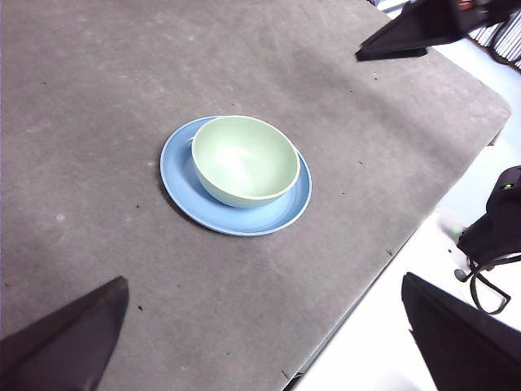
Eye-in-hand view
Left of the end effector or right of it, where's the bowl at (247, 162)?
A) left
B) right

A)

what's the forward distance to the bowl at (247, 162) from the fingertips along the gripper's axis
A) 22.9 cm
B) 38.9 cm

B)

